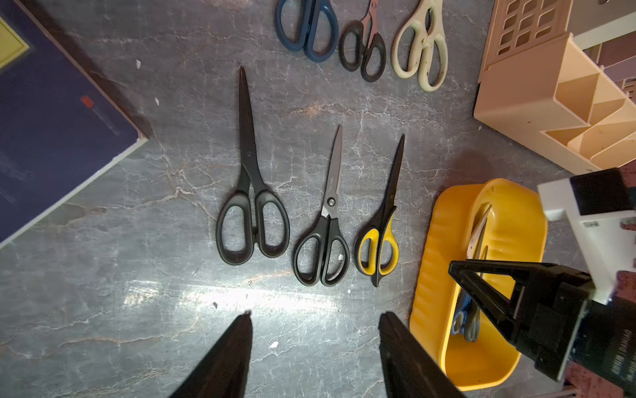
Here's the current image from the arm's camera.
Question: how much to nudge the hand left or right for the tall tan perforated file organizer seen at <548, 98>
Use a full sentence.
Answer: The horizontal offset in the image from the tool tip to the tall tan perforated file organizer is 25.9 centimeters right.

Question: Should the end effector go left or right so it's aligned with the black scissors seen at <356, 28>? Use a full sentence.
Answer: The lateral correction needed for the black scissors seen at <356, 28> is to the right.

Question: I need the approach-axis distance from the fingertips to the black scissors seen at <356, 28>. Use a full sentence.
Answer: To be level with the black scissors seen at <356, 28>, the gripper must still advance 23.6 centimeters.

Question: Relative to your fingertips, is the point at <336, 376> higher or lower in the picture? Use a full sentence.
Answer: In the picture, the point at <336, 376> appears lower than the fingertips.

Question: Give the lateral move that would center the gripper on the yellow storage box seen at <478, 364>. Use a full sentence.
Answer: The off-center distance of the yellow storage box seen at <478, 364> from the gripper centerline is 23.2 centimeters right.

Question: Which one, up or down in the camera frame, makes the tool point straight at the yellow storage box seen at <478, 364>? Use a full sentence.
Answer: In the gripper's camera frame, the direction toward the yellow storage box seen at <478, 364> is down.

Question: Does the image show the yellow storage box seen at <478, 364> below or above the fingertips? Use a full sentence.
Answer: The yellow storage box seen at <478, 364> appears below the fingertips in the image.

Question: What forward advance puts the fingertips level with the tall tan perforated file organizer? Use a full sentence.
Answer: In the pointing direction, the distance still to close between the jaws and the tall tan perforated file organizer is 20.4 centimeters.

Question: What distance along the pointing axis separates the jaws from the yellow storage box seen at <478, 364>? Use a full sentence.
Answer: Only counting the approach direction, the yellow storage box seen at <478, 364> is forward of the fingertip plane by 12.0 centimeters.

